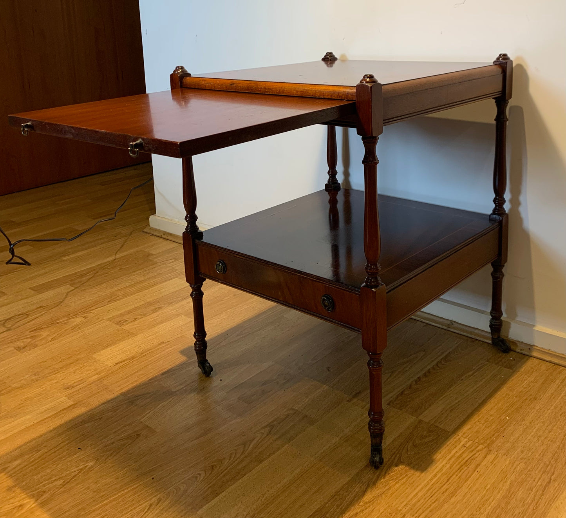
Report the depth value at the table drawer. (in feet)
5.4 feet.
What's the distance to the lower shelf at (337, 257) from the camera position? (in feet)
Looks like 5.5 feet.
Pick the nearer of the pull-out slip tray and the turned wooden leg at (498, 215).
The pull-out slip tray is in front.
